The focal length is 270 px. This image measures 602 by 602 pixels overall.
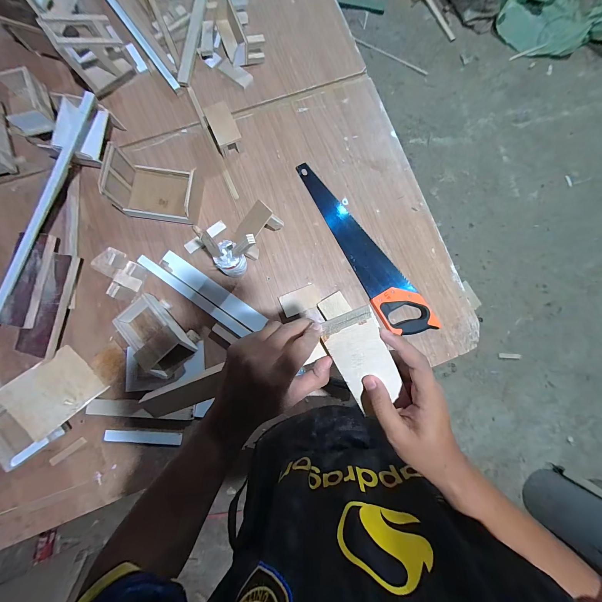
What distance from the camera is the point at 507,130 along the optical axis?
154.7cm

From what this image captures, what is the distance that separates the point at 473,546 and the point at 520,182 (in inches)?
76.61

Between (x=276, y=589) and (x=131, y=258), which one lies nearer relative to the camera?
(x=276, y=589)

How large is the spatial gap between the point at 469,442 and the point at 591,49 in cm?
240.5

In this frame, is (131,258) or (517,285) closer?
(131,258)

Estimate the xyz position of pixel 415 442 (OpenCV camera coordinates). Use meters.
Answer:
(0.109, 0.135, 0.254)

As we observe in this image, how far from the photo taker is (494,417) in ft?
4.583

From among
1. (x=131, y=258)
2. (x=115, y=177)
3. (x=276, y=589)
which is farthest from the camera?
(x=131, y=258)

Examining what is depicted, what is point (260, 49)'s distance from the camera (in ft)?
2.334

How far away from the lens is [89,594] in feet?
0.805

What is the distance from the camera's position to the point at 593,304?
58.06 inches

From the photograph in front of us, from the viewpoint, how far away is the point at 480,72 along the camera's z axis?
60.73 inches

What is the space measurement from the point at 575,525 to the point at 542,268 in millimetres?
1202

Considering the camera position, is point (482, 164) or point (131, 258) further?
point (482, 164)

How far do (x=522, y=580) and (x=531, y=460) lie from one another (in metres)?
1.686

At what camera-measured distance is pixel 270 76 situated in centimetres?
71.7

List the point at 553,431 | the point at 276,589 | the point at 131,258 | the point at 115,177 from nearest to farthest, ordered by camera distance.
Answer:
the point at 276,589, the point at 115,177, the point at 131,258, the point at 553,431

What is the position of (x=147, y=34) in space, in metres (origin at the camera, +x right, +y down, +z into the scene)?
(-0.397, -0.692, 0.693)

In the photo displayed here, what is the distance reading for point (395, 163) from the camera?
0.706m

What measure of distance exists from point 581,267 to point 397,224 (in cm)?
155.0

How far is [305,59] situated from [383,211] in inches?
18.47

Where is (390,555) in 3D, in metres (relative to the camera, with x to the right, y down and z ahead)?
(0.073, 0.208, 0.218)

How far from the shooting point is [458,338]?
26.29 inches
